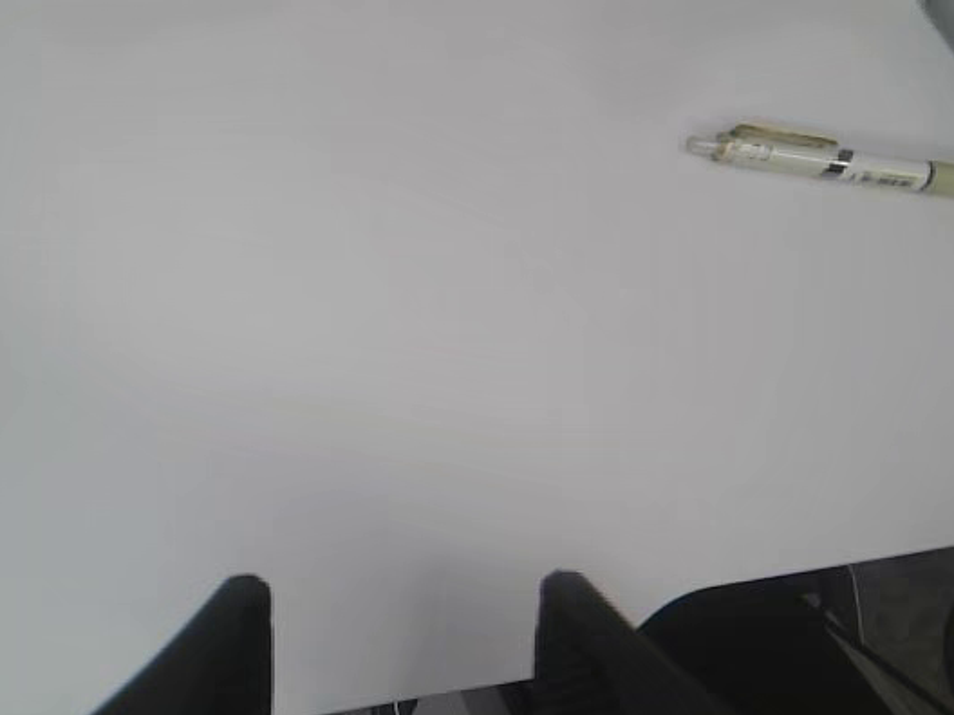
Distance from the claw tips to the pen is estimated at 29.7 cm.
